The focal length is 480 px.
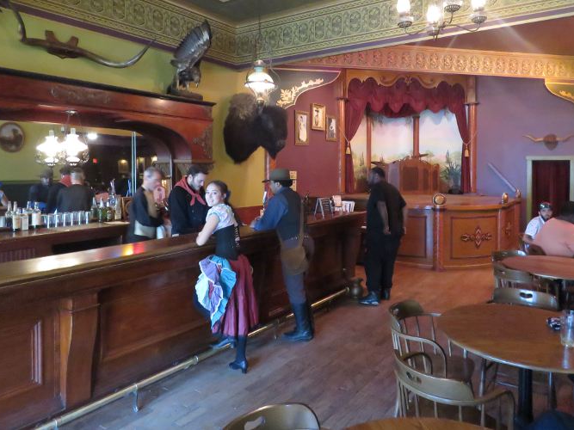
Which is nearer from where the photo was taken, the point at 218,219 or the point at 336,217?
the point at 218,219

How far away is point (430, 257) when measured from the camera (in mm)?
7724

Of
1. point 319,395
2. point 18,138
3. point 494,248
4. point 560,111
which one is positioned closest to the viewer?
point 319,395

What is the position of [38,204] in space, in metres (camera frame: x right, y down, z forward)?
(-2.72, -0.12, 5.37)

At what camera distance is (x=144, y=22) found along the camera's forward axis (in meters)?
5.59

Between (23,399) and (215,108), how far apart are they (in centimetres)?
458

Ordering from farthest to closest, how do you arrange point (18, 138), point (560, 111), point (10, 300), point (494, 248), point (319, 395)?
point (560, 111), point (494, 248), point (18, 138), point (319, 395), point (10, 300)

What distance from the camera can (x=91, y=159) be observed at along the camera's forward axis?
231 inches

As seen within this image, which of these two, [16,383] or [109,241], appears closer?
[16,383]

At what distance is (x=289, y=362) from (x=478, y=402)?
90.5 inches

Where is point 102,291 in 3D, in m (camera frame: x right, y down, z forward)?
(-1.21, 0.50, 3.20)

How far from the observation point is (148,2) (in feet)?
18.4

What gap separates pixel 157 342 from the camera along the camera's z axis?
12.0ft

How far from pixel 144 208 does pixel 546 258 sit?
151 inches

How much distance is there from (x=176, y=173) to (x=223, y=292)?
3.08 metres

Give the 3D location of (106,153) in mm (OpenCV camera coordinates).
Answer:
(-2211, -755, 5972)

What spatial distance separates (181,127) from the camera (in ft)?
19.3

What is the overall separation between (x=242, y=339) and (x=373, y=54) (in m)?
6.09

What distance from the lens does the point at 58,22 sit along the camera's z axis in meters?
4.84

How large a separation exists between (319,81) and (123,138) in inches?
145

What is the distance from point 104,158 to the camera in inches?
235

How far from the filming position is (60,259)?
309cm
